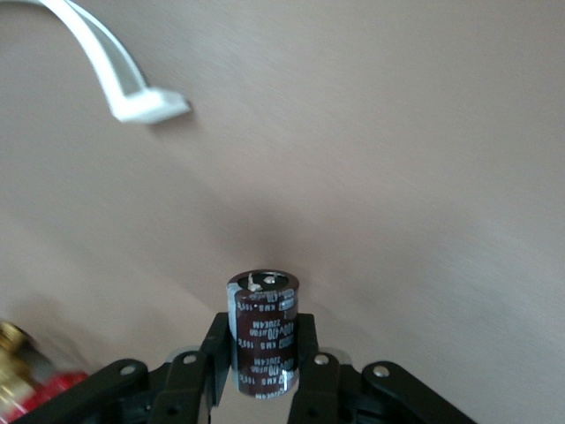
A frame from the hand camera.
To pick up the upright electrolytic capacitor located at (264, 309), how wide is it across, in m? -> 0.027 metres
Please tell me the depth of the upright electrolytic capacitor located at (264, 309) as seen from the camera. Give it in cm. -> 13.1 centimetres
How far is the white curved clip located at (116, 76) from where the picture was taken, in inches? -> 5.9 inches
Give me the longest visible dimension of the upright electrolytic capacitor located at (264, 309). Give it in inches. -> 2.1 inches
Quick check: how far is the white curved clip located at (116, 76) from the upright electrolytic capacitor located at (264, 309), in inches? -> 4.7 inches
